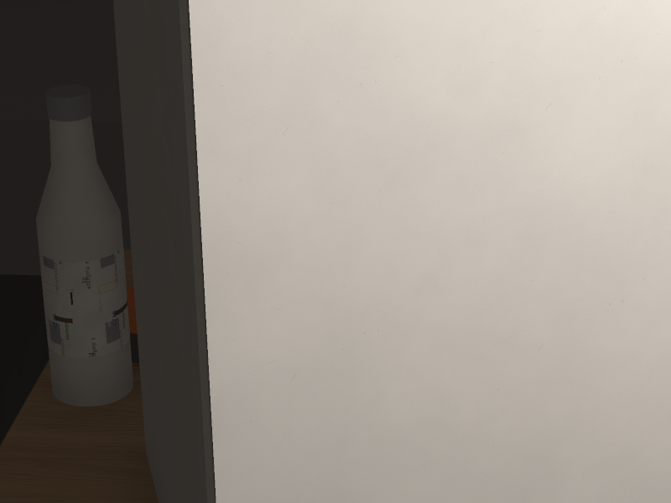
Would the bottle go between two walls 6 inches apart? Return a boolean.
True

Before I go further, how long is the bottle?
9.3 inches.

